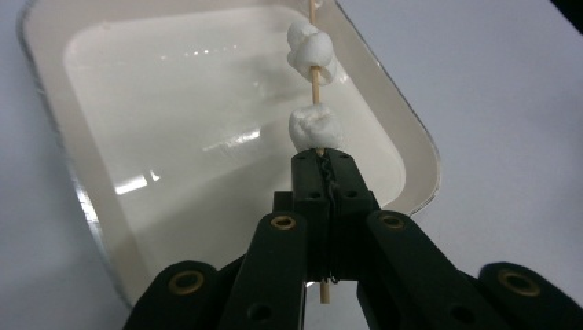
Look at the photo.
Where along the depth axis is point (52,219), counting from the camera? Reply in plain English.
Point (52,219) sits 102 mm from the camera.
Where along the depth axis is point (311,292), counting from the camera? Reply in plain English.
Point (311,292) sits 121 mm from the camera.
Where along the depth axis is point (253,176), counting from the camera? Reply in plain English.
Point (253,176) sits 131 mm from the camera.
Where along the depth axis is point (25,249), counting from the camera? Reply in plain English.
Point (25,249) sits 97 mm from the camera.
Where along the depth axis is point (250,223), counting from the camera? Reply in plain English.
Point (250,223) sits 123 mm from the camera.
